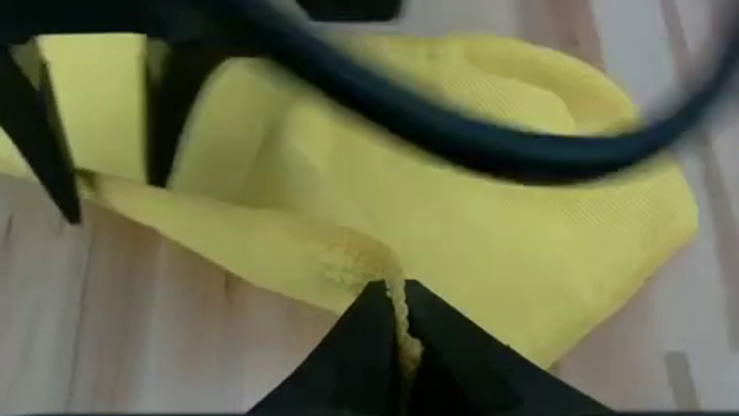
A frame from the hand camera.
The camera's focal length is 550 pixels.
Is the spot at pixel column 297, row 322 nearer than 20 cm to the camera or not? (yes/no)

no

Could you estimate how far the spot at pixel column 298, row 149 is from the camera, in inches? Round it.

10 in

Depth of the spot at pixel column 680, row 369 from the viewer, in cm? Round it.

23 cm

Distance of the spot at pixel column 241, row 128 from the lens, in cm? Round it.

25 cm

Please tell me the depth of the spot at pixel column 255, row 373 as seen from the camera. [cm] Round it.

23 cm

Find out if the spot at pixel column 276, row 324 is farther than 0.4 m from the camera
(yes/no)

no

